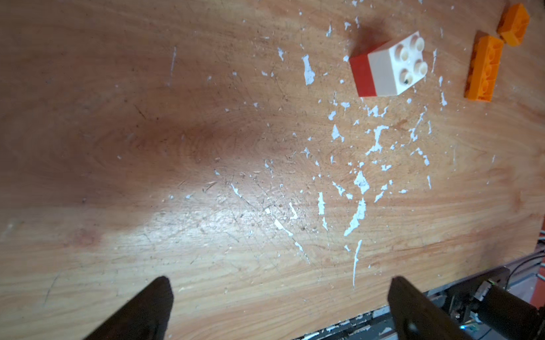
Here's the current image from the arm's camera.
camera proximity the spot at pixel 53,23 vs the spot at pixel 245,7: the spot at pixel 53,23
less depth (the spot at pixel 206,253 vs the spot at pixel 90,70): the spot at pixel 90,70
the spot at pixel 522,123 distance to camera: 32.8 centimeters
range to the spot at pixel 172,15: 12.5 centimeters
